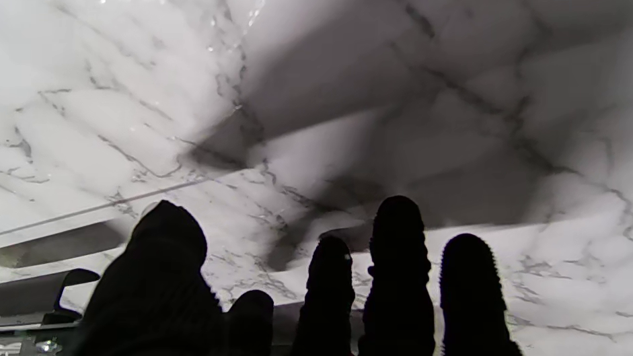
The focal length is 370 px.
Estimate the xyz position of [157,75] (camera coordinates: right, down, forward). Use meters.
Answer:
(-0.044, -0.028, 0.101)

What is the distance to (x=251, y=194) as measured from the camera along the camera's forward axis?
14.1cm

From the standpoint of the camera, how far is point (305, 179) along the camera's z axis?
13.2 centimetres

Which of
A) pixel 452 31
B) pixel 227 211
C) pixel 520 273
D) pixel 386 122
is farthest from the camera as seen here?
pixel 520 273

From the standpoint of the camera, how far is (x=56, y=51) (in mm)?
97

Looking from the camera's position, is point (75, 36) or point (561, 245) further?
point (561, 245)

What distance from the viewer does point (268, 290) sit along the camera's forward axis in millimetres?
215

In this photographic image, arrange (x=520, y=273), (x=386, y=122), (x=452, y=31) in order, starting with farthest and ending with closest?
(x=520, y=273)
(x=386, y=122)
(x=452, y=31)

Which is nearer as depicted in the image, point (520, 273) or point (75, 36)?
point (75, 36)

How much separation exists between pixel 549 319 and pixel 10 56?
279 millimetres

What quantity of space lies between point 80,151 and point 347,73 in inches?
3.88

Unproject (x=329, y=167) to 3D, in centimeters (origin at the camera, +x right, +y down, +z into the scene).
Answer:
(0.4, -0.3, 12.6)

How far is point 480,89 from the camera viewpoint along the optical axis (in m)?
0.098

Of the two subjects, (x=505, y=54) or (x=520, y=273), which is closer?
(x=505, y=54)

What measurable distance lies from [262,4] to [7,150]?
4.53 inches

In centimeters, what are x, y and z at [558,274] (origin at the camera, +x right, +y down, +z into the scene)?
(11.4, 4.6, 17.5)

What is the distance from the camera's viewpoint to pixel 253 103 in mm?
107

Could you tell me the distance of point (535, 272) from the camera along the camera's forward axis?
6.87 inches

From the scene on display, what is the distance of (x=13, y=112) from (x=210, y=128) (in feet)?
0.212

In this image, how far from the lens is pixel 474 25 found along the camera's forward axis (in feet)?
0.279

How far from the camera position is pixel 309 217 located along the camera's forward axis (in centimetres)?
15.0
